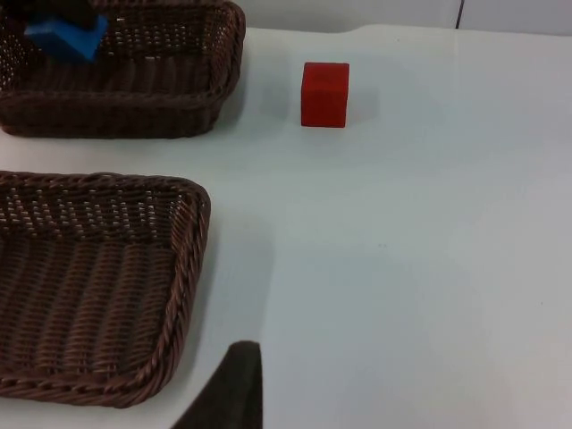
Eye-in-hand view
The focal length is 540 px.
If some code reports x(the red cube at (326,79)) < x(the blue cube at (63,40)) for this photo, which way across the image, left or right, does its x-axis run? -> left
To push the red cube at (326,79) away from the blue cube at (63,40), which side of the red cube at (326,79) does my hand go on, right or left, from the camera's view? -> left
